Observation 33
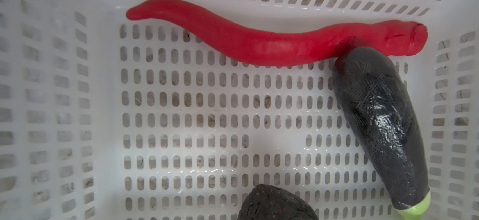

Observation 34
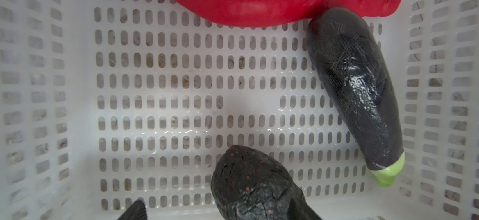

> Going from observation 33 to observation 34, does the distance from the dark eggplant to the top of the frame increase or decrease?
decrease
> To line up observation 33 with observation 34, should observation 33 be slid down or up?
up
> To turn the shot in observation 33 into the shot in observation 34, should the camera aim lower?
yes
